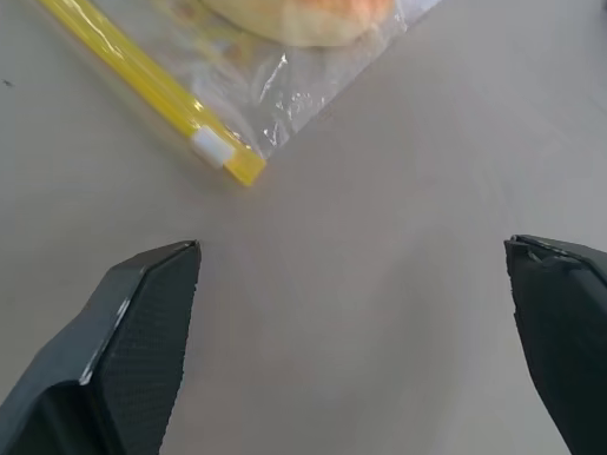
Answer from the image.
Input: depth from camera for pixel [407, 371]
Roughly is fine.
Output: 128 mm
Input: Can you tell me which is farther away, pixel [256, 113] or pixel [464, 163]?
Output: pixel [464, 163]
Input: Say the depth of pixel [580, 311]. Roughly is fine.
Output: 70 mm
